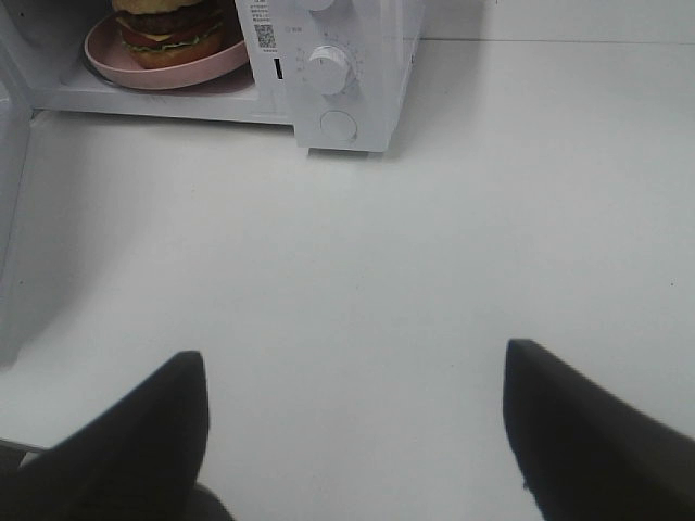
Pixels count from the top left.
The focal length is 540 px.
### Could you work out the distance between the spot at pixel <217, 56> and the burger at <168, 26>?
about 50 millimeters

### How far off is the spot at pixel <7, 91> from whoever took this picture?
about 550 millimeters

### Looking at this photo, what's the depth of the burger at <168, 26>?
about 509 millimeters

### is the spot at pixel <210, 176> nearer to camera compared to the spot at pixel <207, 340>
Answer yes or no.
no

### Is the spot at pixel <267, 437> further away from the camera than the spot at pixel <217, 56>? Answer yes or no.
no

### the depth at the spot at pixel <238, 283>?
about 450 millimeters

